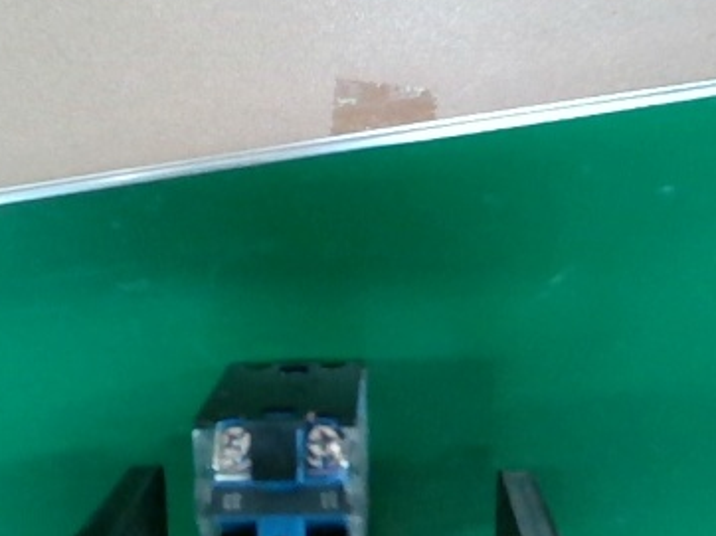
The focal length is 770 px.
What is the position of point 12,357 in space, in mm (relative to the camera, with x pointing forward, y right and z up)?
(164, -72, -19)

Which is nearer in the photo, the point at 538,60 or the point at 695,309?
the point at 695,309

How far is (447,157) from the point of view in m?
0.15

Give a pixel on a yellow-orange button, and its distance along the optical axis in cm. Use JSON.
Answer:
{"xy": [279, 513], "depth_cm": 12.4}

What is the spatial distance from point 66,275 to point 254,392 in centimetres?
5.2

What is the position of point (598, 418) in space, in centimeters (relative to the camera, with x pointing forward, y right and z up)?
(16.2, 5.1, -3.2)

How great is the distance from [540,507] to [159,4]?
165 mm

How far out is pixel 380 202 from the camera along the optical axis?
0.15 meters

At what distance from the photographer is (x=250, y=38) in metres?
0.21

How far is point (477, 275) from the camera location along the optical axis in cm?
15.6

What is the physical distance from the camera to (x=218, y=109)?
0.22 meters

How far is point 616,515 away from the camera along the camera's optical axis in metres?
0.17

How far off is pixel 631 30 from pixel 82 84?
6.20 inches

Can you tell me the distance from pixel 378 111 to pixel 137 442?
11.0cm

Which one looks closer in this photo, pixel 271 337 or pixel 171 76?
pixel 271 337

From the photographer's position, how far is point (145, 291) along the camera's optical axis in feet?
0.52

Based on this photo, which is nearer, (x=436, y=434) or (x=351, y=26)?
(x=436, y=434)

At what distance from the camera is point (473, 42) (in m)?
0.21
